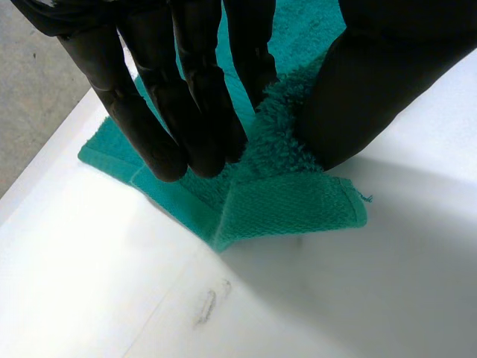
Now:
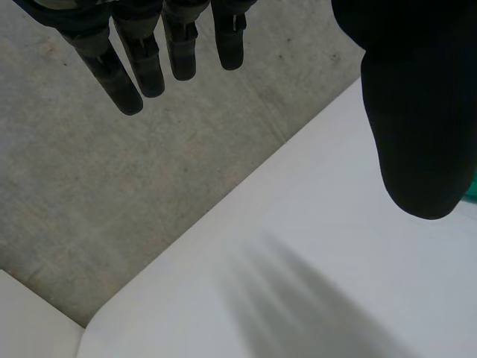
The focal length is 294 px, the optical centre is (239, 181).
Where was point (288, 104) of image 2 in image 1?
out of view
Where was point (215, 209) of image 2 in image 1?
[85, 97]
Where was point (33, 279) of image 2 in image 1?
out of view
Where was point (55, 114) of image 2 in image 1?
out of view
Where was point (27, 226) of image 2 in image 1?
out of view
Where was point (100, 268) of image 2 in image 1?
out of view
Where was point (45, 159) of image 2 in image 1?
out of view
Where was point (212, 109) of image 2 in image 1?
out of view
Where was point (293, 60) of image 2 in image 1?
out of view
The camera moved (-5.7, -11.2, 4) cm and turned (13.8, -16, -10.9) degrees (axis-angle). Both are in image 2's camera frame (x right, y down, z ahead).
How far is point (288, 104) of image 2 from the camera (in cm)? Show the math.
Same point in image 1: out of view, so can't triangulate
Depth by eye ≈ 64.5 cm
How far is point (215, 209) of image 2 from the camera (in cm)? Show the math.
Same point in image 1: (85, 97)
Lens distortion: small
Corrected for the turn = (85, 97) rotated by (-13.8, 16, 10.9) degrees = (192, 157)
Parallax in y = 157 - 209 = -52 px
Pixels from centre = 157 - 181 = -24 px
Depth = (focal length * move down - pixels from centre * move ahead) / parallax = (294 * (-11.2) - (-24) * 4) / (-52) = (-3292.8 - (-96)) / (-52) = -3196.8 / (-52) = 61.5 cm
